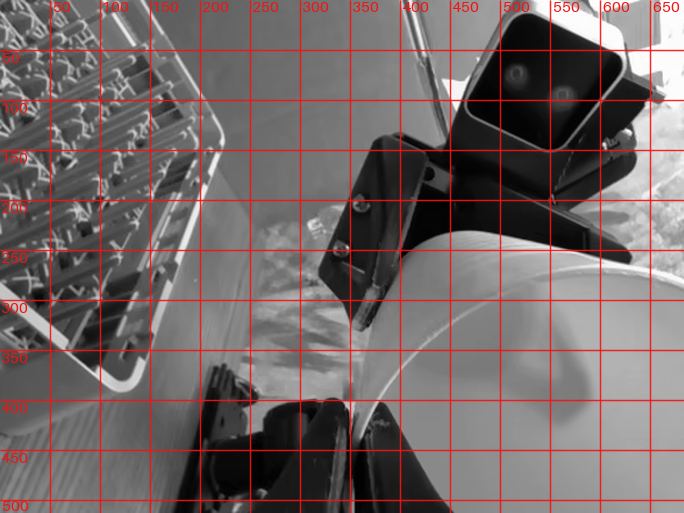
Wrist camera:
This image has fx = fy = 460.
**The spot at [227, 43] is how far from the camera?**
Maybe 0.794 m.

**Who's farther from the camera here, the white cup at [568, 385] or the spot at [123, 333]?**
The spot at [123, 333] is further.

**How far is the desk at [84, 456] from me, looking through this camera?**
It's about 0.415 m away.

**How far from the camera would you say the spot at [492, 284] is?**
Depth: 0.078 m.

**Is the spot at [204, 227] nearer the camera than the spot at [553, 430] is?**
Nope.

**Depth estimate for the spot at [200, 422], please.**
Around 0.582 m.

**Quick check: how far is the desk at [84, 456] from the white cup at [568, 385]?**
The distance is about 0.439 m.

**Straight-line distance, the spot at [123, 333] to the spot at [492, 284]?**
roughly 0.412 m

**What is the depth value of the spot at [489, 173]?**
0.193 m or so.

